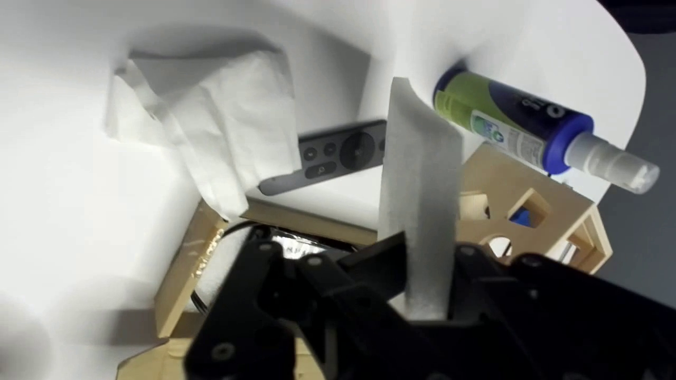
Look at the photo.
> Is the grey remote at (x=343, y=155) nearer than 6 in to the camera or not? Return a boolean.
false
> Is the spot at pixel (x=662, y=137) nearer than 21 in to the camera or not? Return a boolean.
false
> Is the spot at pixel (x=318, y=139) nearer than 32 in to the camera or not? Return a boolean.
true
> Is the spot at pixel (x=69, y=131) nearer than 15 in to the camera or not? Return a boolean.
true
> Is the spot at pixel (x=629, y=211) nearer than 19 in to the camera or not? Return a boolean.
false
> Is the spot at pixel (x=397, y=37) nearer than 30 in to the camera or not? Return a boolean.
true
